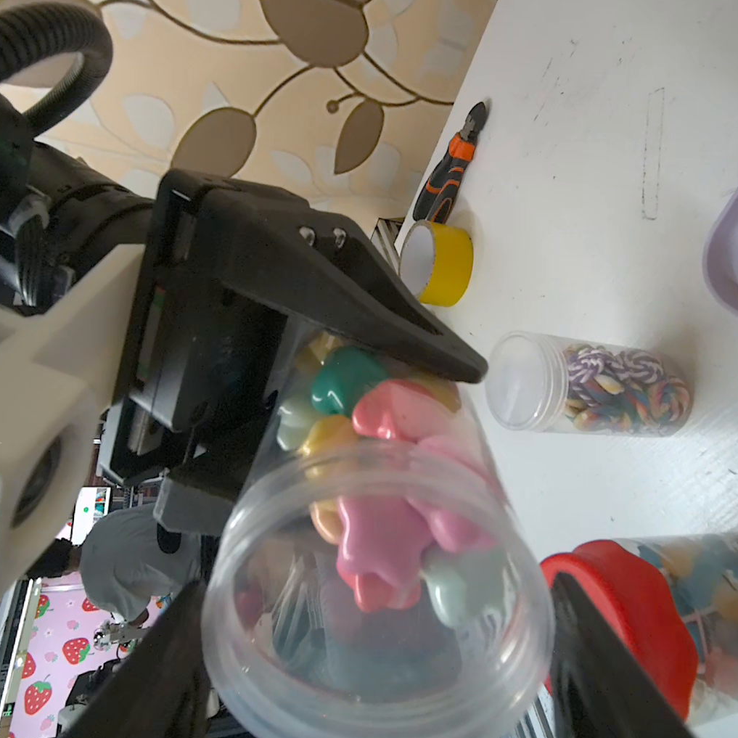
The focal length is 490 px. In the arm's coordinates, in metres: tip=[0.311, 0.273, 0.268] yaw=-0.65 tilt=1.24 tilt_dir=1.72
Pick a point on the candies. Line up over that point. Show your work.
Candies: at (389, 547)
Going straight down, the gripper lands at: (386, 608)
Offset right in the picture: about 0.004 m
Offset up in the picture: about 0.011 m
Picture right, in the arm's axes = (cos(yaw), sin(yaw)) = (cos(-0.65), sin(-0.65)) = (0.796, -0.605)
Picture up, in the arm's axes = (-sin(yaw), cos(yaw)) = (0.605, 0.796)
Move = offset right * picture right + offset up * picture up = 0.004 * (0.796, -0.605) + 0.011 * (0.605, 0.796) = (0.010, 0.006) m
New position = tip + move = (0.311, 0.273) + (0.010, 0.006) = (0.321, 0.279) m
Length of the move = sqrt(0.010^2 + 0.006^2) = 0.012 m
Lined up before the move (within 0.02 m)? 0.012 < 0.02, so yes
